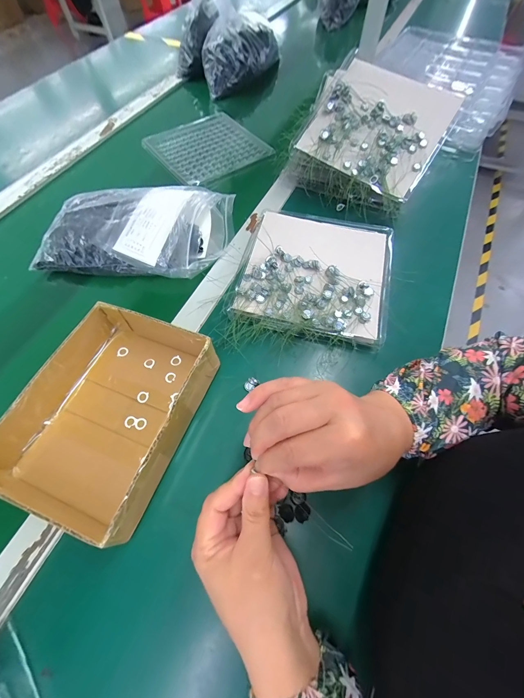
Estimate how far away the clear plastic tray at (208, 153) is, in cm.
61.0
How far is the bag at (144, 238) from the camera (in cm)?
44.1
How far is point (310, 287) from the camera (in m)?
0.390
